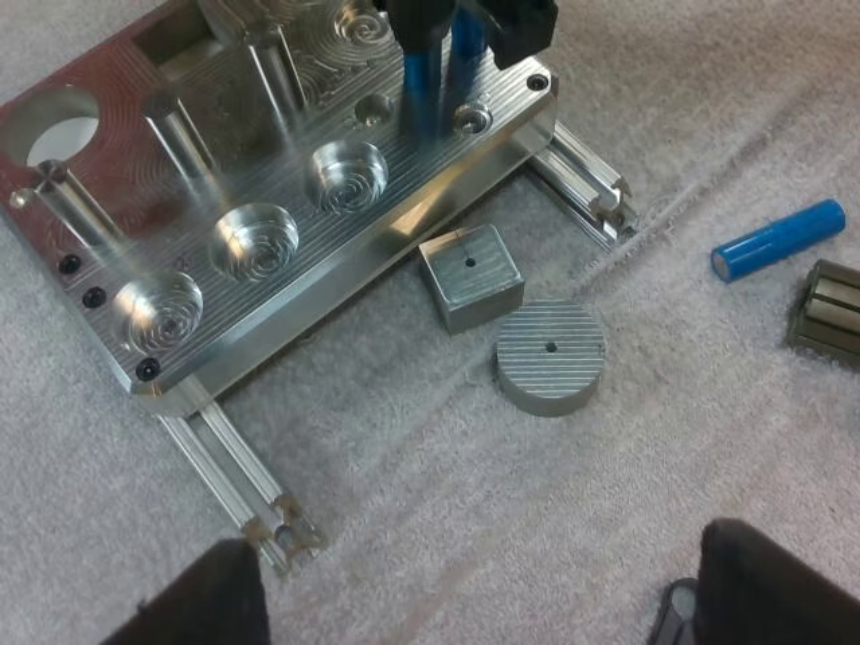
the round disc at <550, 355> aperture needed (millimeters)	49
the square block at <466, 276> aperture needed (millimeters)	42
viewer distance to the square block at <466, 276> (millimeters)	390
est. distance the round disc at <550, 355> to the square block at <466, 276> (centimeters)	5.6
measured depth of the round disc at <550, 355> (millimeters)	372
